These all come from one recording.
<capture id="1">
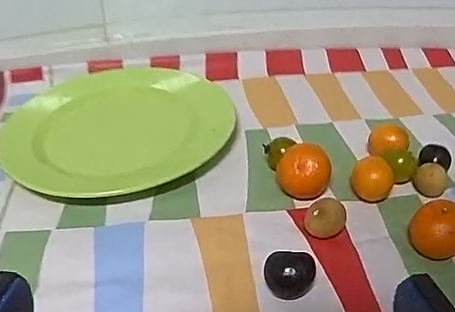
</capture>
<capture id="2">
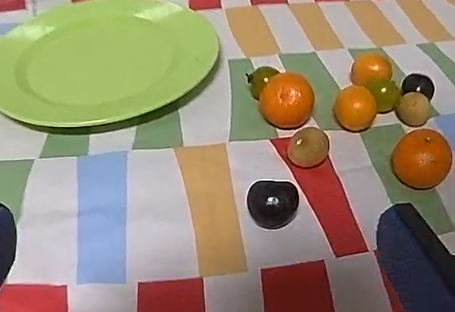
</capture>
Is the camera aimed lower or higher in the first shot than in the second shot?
higher

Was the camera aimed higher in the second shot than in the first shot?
no

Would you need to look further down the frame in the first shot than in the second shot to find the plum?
yes

